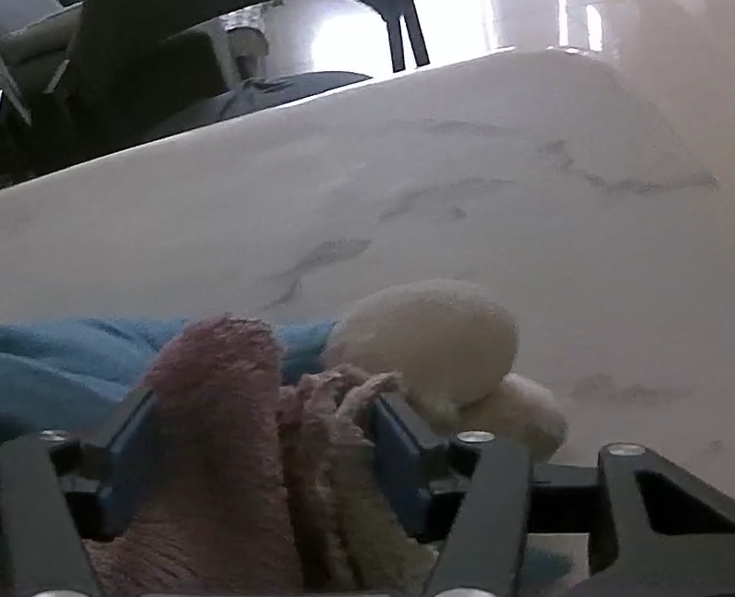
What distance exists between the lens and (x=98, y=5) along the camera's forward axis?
0.925m

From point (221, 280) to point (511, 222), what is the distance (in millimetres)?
142

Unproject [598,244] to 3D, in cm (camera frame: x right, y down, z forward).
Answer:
(10.6, -2.3, 30.4)

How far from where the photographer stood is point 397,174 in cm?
36.0

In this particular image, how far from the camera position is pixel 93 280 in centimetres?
34.6

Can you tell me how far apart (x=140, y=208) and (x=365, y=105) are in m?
0.149

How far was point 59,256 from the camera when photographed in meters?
0.366

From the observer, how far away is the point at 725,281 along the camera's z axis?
0.911 feet

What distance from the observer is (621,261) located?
0.967 ft

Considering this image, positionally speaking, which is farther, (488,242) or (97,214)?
(97,214)

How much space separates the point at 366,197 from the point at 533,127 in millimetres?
102

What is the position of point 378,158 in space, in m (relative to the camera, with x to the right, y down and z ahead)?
(0.007, -0.076, 0.371)

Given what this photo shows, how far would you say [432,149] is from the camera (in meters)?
0.368

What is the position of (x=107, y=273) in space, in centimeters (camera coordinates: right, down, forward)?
(-13.8, -1.2, 34.9)

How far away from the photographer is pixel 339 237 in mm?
336

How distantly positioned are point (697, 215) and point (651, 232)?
1.08 inches

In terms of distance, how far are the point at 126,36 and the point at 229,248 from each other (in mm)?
821

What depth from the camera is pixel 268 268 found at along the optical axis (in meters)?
0.332

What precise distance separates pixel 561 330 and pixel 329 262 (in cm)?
11.4
